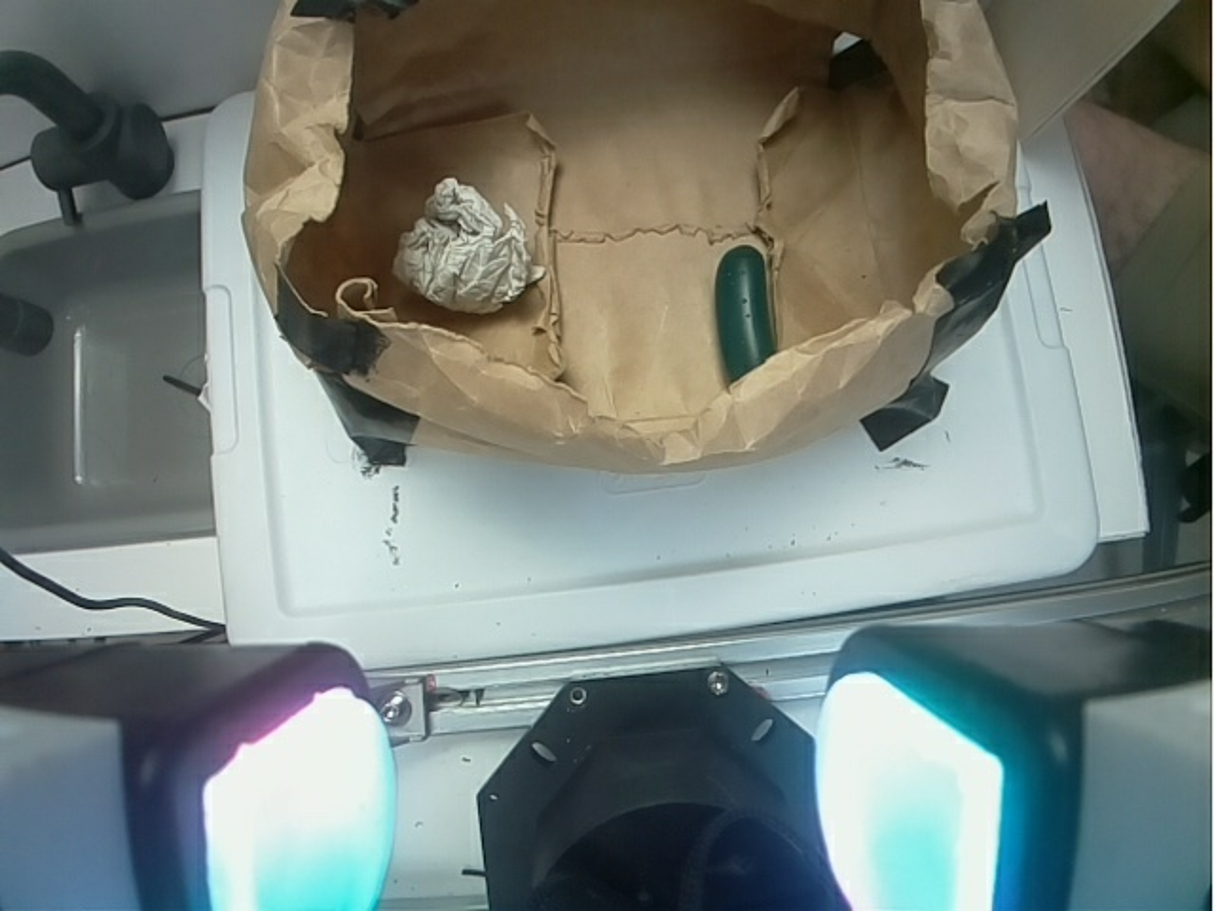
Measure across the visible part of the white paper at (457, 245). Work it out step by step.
True size ≈ 5.3 cm
Opposite edges: (418, 220), (525, 288)
Size in pixels = √((525 - 418)² + (288 - 220)²) = 127 px
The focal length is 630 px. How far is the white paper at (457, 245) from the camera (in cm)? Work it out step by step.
Depth = focal length × true size / size in pixels = 630 × 5.3 / 127 = 26.3 cm
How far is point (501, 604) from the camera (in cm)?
28.4
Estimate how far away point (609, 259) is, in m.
0.292
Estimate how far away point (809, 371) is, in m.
0.175
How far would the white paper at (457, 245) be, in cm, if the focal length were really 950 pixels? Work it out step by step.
Depth = focal length × true size / size in pixels = 950 × 5.3 / 127 = 39.6 cm
